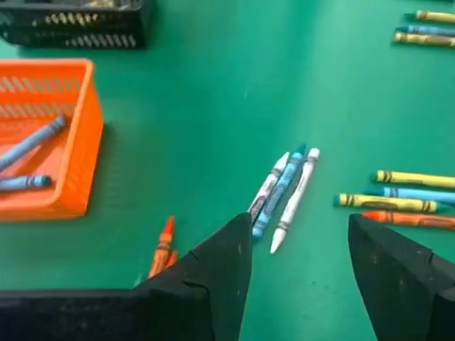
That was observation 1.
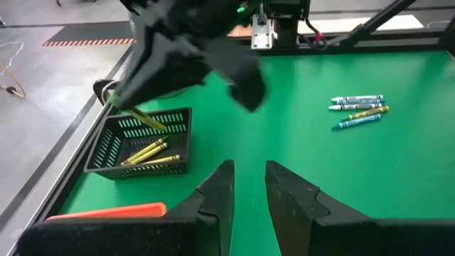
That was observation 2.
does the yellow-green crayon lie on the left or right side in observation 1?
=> Right
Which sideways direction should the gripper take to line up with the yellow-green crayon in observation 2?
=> Right
